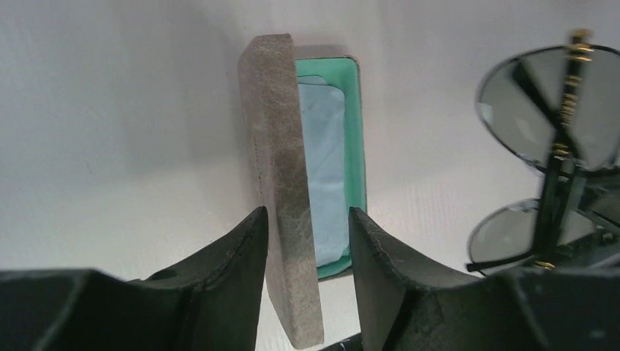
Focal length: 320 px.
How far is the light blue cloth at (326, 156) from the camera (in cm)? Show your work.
True size ≈ 14.3 cm
Edge pixels: (319, 76), (337, 260)
Size in the image = √((337 − 319)² + (260 − 76)²) = 185 px
Depth = focal length × true size / size in the image = 320 × 14.3 / 185 = 24.7 cm
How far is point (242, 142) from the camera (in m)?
0.22
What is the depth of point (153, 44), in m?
0.19
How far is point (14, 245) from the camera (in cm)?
19.0
